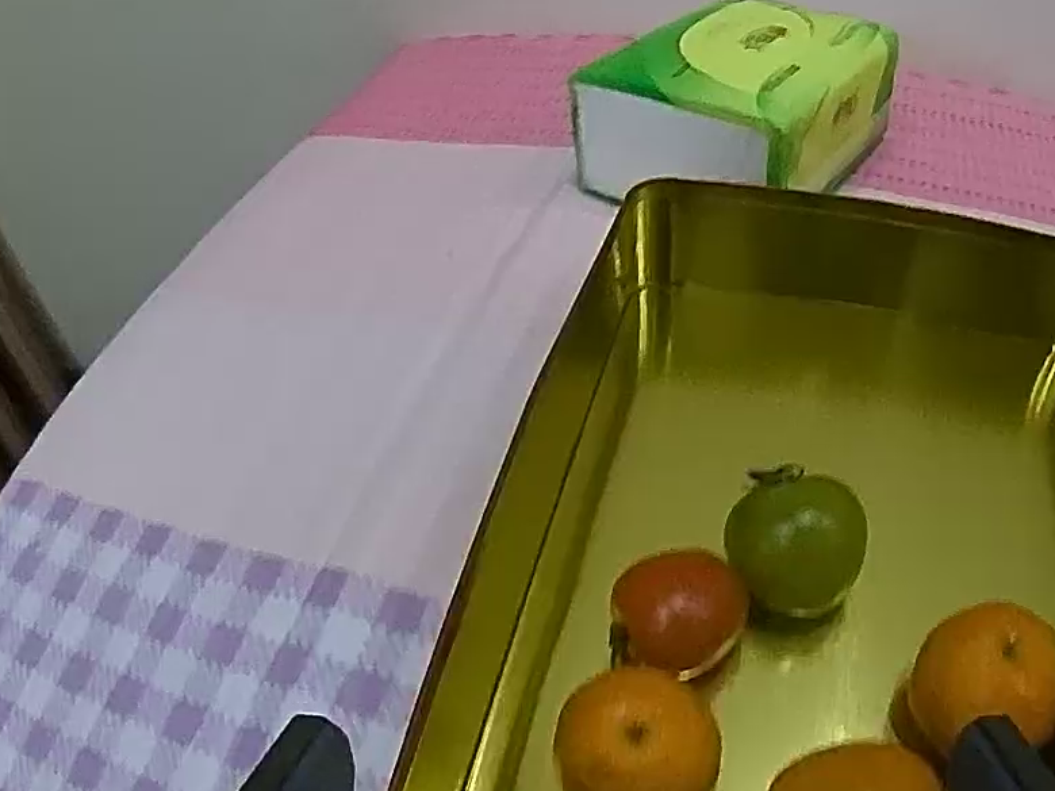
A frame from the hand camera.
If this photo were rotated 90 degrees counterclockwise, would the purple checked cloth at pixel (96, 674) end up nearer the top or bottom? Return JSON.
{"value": "bottom"}
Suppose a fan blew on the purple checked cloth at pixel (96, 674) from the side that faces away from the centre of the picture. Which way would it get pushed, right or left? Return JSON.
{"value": "right"}
